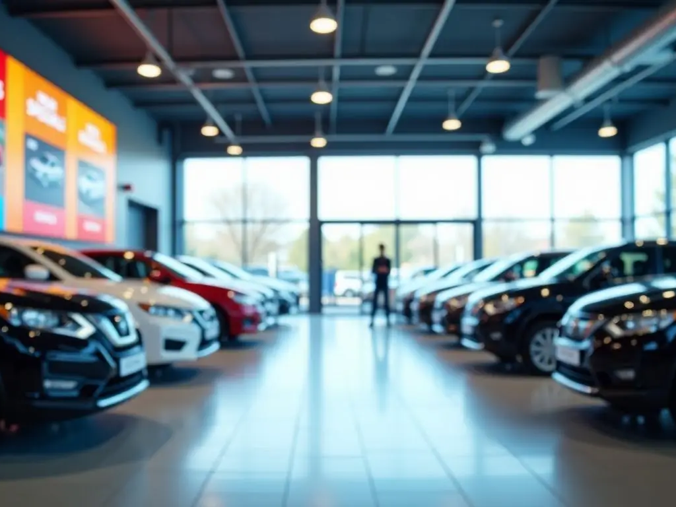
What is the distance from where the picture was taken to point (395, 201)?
1984 centimetres

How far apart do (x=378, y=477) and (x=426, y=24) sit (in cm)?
887

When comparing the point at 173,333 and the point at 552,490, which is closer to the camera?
the point at 552,490

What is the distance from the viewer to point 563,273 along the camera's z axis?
25.7 ft

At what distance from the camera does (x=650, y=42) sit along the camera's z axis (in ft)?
31.8

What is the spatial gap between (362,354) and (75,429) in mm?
5284

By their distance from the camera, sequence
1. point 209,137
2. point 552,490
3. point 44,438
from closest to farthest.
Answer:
1. point 552,490
2. point 44,438
3. point 209,137

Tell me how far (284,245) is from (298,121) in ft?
11.9

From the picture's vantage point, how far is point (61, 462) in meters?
4.18

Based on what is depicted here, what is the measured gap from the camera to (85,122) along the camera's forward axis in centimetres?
1268

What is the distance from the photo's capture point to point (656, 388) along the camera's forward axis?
458 cm

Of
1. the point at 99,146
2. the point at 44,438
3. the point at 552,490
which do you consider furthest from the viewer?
the point at 99,146

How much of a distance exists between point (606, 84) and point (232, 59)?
26.6 feet

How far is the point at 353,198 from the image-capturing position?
19.8 metres

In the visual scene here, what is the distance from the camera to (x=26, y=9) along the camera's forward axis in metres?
10.0

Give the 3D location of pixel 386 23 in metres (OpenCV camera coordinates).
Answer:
(0.79, -3.76, 11.05)

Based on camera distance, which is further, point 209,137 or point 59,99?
point 209,137

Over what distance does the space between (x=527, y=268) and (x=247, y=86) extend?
715 centimetres

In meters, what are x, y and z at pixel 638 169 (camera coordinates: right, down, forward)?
(8.60, -2.41, 19.54)

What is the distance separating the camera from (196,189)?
64.7 ft

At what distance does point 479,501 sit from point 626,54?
29.2 ft

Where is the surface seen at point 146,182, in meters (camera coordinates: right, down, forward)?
(-4.85, -1.79, 16.97)
